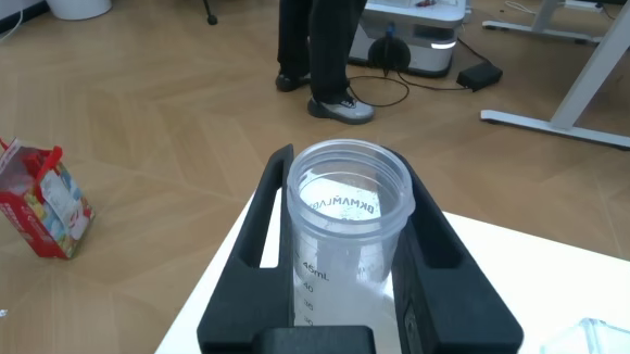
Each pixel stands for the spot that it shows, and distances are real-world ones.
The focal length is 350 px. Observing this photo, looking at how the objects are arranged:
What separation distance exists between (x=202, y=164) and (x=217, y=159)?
0.059 meters

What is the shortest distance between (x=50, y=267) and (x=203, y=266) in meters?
0.443

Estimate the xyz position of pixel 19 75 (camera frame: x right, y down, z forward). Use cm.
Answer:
(-147.6, -50.7, 169.3)

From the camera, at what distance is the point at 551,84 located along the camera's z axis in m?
1.699

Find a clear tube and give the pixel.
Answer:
[351, 213]

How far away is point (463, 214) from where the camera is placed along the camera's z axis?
3.791 ft

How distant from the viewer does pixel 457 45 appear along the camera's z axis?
1.954m

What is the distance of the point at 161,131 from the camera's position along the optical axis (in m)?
1.413

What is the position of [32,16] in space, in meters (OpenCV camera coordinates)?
(-1.807, -1.024, 2.167)

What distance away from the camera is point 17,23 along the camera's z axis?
2.094m

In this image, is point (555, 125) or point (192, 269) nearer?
point (192, 269)

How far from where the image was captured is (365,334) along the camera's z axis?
7.1cm

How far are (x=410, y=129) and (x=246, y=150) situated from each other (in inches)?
26.31

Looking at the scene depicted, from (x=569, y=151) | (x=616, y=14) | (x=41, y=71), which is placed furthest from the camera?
(x=616, y=14)

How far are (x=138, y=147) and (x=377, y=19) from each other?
3.876 feet

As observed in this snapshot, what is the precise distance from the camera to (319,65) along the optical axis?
1318 mm

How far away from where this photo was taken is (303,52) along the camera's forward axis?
4.887 ft

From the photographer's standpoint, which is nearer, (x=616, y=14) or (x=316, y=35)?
(x=316, y=35)
